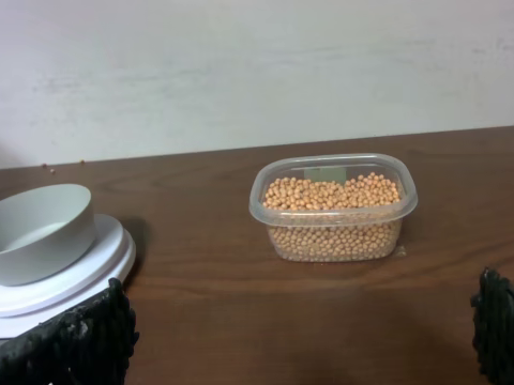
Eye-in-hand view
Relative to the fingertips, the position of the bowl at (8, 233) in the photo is higher.
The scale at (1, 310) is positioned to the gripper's left.
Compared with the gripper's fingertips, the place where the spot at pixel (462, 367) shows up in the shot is lower.
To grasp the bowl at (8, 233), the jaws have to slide left.
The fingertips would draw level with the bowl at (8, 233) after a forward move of 23.3 cm.
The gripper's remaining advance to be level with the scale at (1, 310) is 14.9 cm.
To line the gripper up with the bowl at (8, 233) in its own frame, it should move 30.2 cm to the left and 11.8 cm down.
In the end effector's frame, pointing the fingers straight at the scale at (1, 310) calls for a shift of 25.0 cm to the left and 14.2 cm down.
